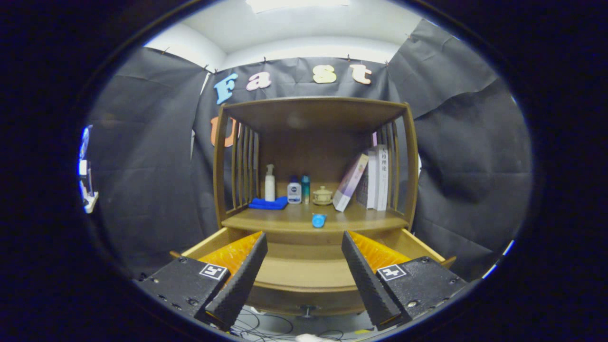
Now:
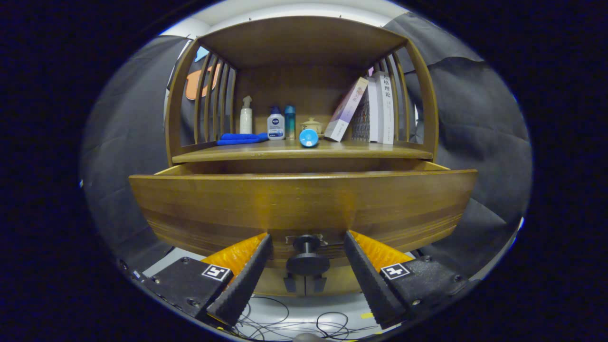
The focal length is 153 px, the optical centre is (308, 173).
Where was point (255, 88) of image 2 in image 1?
[276, 153]
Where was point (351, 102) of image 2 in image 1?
[353, 179]
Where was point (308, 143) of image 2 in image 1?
[317, 225]
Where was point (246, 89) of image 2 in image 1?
[269, 153]
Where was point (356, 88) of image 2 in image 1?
[358, 165]
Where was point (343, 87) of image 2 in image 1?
[349, 155]
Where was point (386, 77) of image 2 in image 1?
[384, 150]
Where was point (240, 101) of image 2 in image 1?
[264, 166]
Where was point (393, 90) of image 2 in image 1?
[389, 161]
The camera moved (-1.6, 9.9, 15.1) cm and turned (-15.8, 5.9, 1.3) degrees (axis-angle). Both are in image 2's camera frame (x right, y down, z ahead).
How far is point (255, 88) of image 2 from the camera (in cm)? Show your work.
In image 1: (276, 153)
Lens distortion: too large to triangulate
Depth by eye ≈ 47.9 cm
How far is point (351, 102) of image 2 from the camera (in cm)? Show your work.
In image 1: (353, 179)
Lens distortion: too large to triangulate
Depth by eye ≈ 36.0 cm
